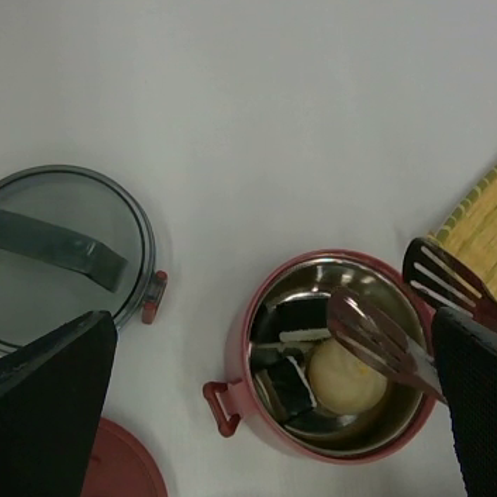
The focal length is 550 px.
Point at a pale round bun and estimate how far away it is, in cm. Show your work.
Location: (347, 386)
Edges: (310, 359), (373, 406)
Apparent span = sqrt((373 - 310)^2 + (406 - 359)^2) = 79 px
Actual span ≈ 5.7 cm
Depth = focal length * actual span / apparent span = 550 * 5.7 / 79 = 39.7 cm
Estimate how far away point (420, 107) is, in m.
0.53
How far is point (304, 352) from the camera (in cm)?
40.3
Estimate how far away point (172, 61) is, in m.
0.48
